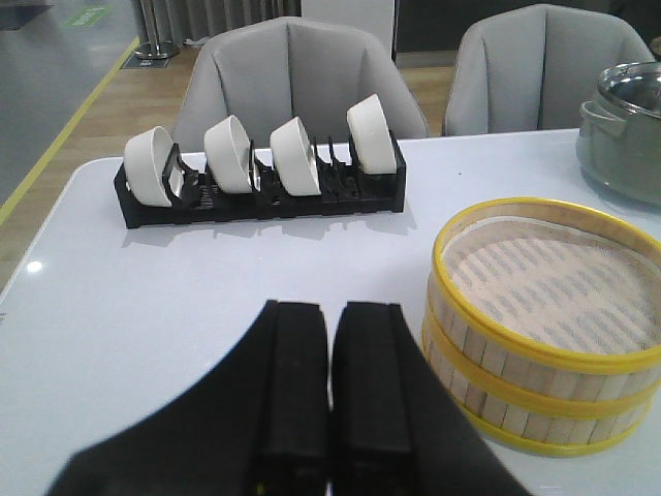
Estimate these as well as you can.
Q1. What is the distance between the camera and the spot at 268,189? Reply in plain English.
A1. In camera coordinates, the spot at 268,189 has a depth of 74.1 cm.

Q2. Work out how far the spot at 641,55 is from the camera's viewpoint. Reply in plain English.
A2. From the viewpoint of this photo, the spot at 641,55 is 100.1 cm away.

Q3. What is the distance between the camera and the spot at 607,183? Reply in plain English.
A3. The spot at 607,183 is at a depth of 74.8 cm.

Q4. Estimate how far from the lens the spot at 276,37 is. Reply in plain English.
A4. The z-distance from the camera to the spot at 276,37 is 98.4 cm.

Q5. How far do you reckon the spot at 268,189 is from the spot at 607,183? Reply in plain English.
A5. Measured in 3D, the distance from the spot at 268,189 to the spot at 607,183 is 49.8 cm.

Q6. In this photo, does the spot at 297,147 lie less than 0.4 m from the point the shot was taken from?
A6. No

